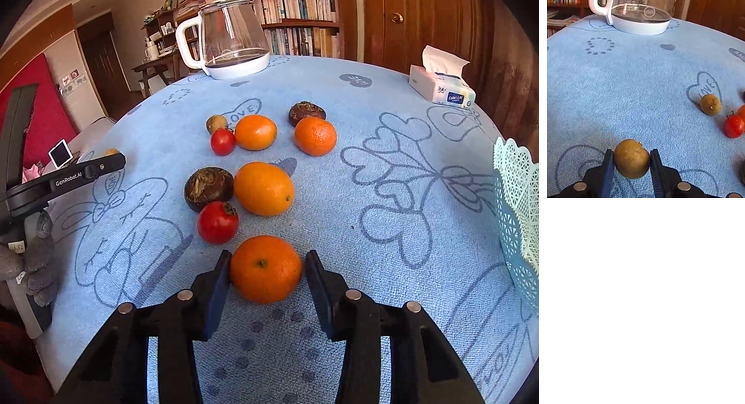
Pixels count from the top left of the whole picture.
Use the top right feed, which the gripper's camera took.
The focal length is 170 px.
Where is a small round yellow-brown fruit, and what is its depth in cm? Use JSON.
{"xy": [632, 163], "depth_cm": 10.7}
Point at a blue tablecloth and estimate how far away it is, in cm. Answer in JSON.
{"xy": [578, 94], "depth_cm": 19.5}
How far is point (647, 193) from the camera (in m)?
0.129
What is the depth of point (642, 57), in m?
0.267
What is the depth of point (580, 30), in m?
0.312
